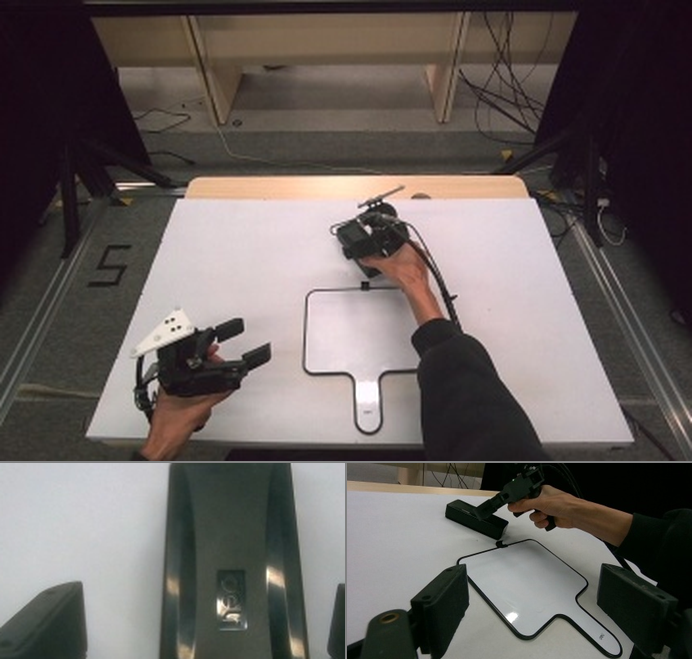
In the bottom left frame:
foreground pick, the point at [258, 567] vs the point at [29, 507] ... the point at [258, 567]
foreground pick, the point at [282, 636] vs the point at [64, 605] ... the point at [64, 605]
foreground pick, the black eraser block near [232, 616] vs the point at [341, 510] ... the black eraser block near [232, 616]
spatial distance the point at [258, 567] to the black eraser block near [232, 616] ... 2.0 centimetres
